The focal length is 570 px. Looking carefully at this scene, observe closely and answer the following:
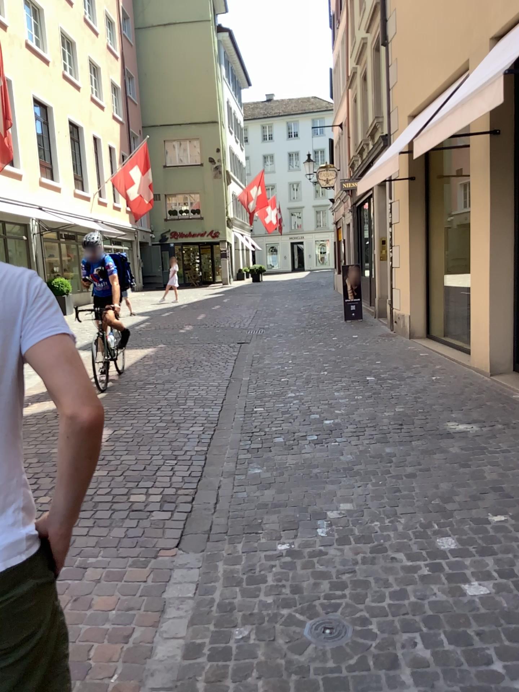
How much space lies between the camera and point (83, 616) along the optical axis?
2482mm

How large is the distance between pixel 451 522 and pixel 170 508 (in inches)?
65.0

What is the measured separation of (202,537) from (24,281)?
95.5 inches

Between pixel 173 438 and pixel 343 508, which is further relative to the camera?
pixel 173 438

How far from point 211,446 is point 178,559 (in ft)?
5.59

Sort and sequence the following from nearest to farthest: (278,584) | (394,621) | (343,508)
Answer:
1. (394,621)
2. (278,584)
3. (343,508)

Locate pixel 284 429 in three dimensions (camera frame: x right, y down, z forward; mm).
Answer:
(199, 736, 4922)

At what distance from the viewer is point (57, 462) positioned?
3.23 feet

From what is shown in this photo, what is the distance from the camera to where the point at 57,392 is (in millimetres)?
996

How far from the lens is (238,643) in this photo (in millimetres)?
2271

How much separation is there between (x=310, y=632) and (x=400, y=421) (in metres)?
2.86

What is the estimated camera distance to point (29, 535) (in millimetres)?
1099

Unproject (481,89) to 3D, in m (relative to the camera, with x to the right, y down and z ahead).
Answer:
(1.59, -1.83, 4.13)

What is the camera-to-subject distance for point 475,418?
4859 millimetres

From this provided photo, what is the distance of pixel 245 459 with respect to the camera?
4.31m

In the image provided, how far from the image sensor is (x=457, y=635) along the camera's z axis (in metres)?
2.21

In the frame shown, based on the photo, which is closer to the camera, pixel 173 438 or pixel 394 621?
pixel 394 621

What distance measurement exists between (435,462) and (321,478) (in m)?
0.82

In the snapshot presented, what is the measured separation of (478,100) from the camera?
4.25 metres

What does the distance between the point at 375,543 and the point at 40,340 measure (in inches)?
94.5

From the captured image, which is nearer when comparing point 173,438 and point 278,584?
point 278,584

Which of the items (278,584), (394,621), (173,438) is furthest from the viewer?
(173,438)

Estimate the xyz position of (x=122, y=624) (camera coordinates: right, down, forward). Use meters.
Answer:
(-0.59, 1.19, 2.43)
